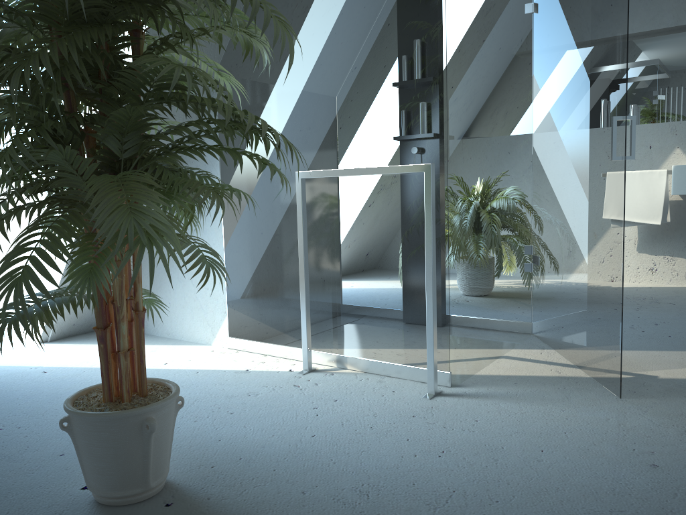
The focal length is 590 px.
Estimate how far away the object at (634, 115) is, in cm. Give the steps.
Endpoints: (636, 104), (636, 124)
Physical size ≈ 16.0 cm
Size in pixels = 124 - 104 = 20 px
Distance = focal length * physical size / size in pixels = 590 * 16.0 / 20 = 472.0 cm
